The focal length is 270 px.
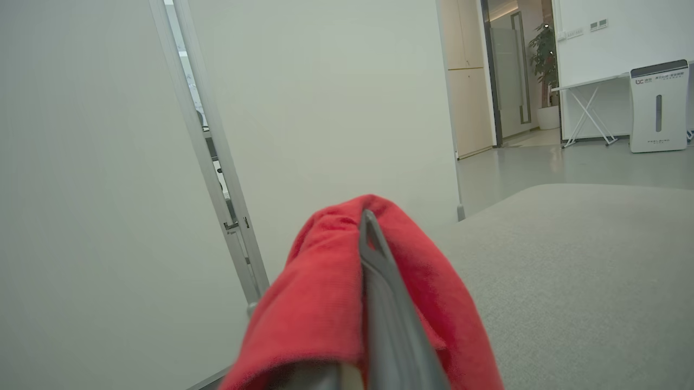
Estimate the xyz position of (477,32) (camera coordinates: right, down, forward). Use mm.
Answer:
(1597, -1961, 3160)

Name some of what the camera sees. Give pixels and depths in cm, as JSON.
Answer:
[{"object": "grey seat", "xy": [570, 259], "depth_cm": 45.3}]

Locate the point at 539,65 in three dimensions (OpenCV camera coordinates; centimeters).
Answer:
(277.5, -183.9, 369.9)

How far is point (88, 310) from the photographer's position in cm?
61.4

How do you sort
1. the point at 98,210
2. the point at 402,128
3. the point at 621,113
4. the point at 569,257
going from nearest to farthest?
the point at 569,257
the point at 98,210
the point at 402,128
the point at 621,113

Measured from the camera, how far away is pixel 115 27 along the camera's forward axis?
1.917 ft

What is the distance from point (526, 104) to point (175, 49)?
175.54 inches

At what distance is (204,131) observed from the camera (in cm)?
72.1

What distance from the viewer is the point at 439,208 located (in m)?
1.192

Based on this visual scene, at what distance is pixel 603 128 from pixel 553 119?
1.351m

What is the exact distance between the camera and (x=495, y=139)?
138.21 inches

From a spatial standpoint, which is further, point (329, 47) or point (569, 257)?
point (329, 47)

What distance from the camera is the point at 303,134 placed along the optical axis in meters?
0.853

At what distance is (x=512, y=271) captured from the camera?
45.4cm

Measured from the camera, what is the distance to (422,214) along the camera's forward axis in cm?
114.0

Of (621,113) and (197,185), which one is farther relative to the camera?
(621,113)

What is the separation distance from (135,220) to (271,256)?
0.370 meters

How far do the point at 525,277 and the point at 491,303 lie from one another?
0.090 meters
